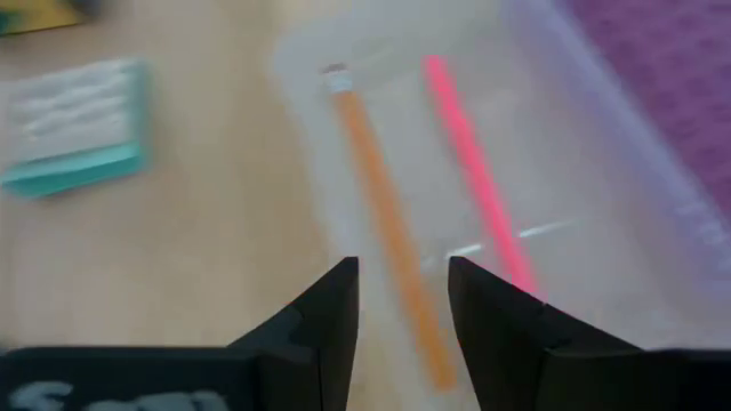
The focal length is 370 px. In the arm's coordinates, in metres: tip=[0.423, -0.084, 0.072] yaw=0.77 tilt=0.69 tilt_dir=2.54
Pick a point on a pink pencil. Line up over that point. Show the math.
Pink pencil: at (460, 129)
Spot straight below the gripper: (414, 293)
Gap right in the image ≈ 0.028 m
Gap up in the image ≈ 0.085 m
Image right, in the arm's axes = (cos(yaw), sin(yaw)) = (cos(0.77), sin(0.77)) = (0.718, 0.696)
Image up, in the arm's axes = (-sin(yaw), cos(yaw)) = (-0.696, 0.718)
Move = gap right · image right + gap up · image up = 0.028 · (0.718, 0.696) + 0.085 · (-0.696, 0.718) = (-0.039, 0.081) m
Target = tip + move = (0.423, -0.084) + (-0.039, 0.081) = (0.384, -0.003) m
Length of the move = √((-0.039)² + 0.081²) = 0.090 m
Lined up before moving (within 0.02 m)? 0.090 ≥ 0.02, so no
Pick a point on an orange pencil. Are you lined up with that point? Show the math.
Orange pencil: at (400, 249)
Spot straight below the gripper: (414, 293)
Gap right in the image ≈ -0.007 m
Gap up in the image ≈ 0.022 m
Image right, in the arm's axes = (cos(yaw), sin(yaw)) = (cos(0.77), sin(0.77)) = (0.718, 0.696)
Image up, in the arm's axes = (-sin(yaw), cos(yaw)) = (-0.696, 0.718)
Move = gap right · image right + gap up · image up = -0.007 · (0.718, 0.696) + 0.022 · (-0.696, 0.718) = (-0.020, 0.011) m
Target = tip + move = (0.423, -0.084) + (-0.020, 0.011) = (0.403, -0.073) m
Length of the move = √((-0.020)² + 0.011²) = 0.023 m
Lined up (within 0.02 m)? 0.023 ≥ 0.02, so no
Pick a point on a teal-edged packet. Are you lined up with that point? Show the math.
Teal-edged packet: at (93, 163)
Spot straight below the gripper: (414, 293)
Gap right in the image ≈ -0.181 m
Gap up in the image ≈ 0.073 m
Image right, in the arm's axes = (cos(yaw), sin(yaw)) = (cos(0.77), sin(0.77)) = (0.718, 0.696)
Image up, in the arm's axes = (-sin(yaw), cos(yaw)) = (-0.696, 0.718)
Move = gap right · image right + gap up · image up = -0.181 · (0.718, 0.696) + 0.073 · (-0.696, 0.718) = (-0.181, -0.074) m
Target = tip + move = (0.423, -0.084) + (-0.181, -0.074) = (0.242, -0.158) m
Length of the move = √((-0.181)² + (-0.074)²) = 0.196 m
Lined up (within 0.02 m)? 0.196 ≥ 0.02, so no
